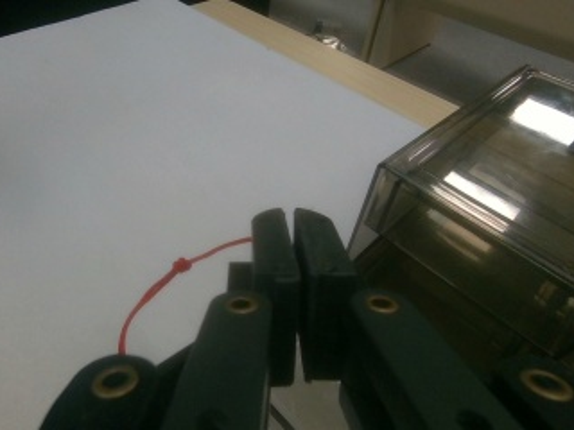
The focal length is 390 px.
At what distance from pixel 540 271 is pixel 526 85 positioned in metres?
0.127

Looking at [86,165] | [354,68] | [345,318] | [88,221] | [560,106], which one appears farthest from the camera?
[354,68]

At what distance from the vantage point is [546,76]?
217 millimetres

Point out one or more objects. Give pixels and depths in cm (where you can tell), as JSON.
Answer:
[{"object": "red cord", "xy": [182, 266]}, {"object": "smoked plastic box", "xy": [501, 223], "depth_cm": 13.6}]

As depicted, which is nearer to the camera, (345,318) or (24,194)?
(345,318)

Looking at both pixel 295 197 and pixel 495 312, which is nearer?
pixel 495 312

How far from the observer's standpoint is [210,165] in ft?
0.969

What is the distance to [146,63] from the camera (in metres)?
0.388

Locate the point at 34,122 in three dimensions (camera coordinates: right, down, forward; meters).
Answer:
(-0.211, -0.078, 0.308)

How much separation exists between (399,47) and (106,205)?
1828mm

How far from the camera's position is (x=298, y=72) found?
1.328ft

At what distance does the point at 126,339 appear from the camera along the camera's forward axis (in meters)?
0.198

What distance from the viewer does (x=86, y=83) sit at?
355 millimetres

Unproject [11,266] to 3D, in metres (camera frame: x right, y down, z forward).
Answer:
(-0.164, 0.031, 0.218)

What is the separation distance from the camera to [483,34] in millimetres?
1861

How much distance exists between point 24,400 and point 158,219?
12.4cm

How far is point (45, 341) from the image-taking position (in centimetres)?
19.2

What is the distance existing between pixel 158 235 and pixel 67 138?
5.20 inches
